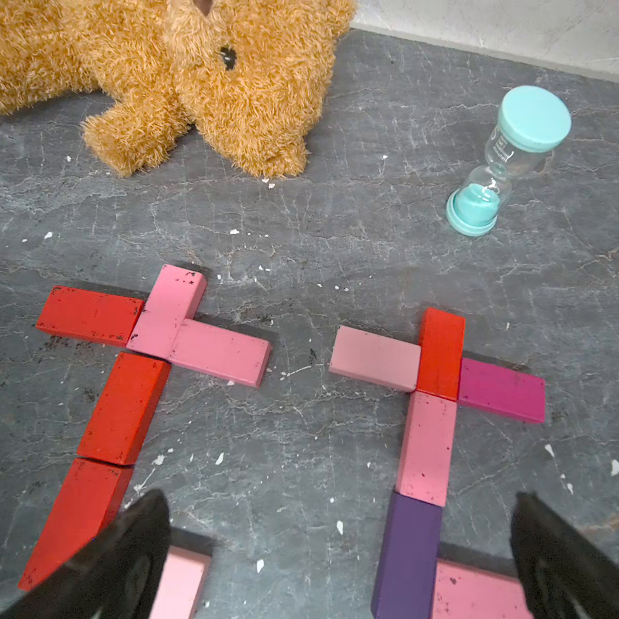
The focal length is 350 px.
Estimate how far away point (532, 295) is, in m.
0.28
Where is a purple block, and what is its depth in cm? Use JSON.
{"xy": [406, 568], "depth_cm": 19.7}
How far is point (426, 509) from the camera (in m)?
0.21
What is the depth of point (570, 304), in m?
0.28
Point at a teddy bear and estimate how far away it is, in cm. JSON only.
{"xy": [217, 65], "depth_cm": 23.3}
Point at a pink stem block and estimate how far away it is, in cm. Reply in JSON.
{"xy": [176, 293], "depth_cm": 24.1}
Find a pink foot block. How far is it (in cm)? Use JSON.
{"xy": [379, 359], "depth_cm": 23.8}
